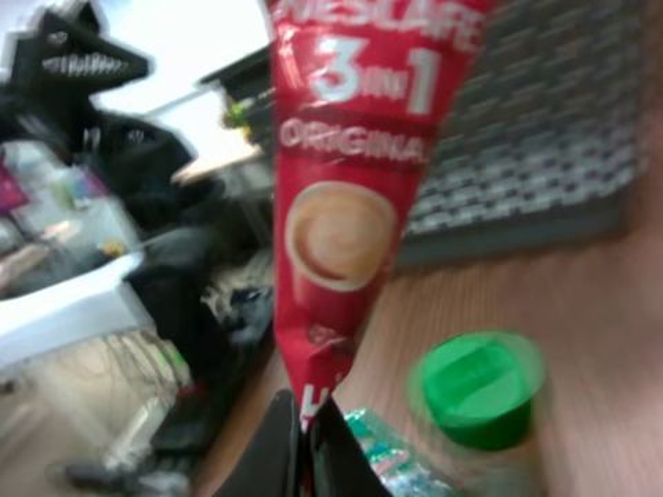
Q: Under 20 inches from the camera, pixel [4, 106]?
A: yes
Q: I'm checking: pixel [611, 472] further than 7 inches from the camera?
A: yes
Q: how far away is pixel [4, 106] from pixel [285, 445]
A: 14.4 inches
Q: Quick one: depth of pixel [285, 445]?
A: 2.7 inches
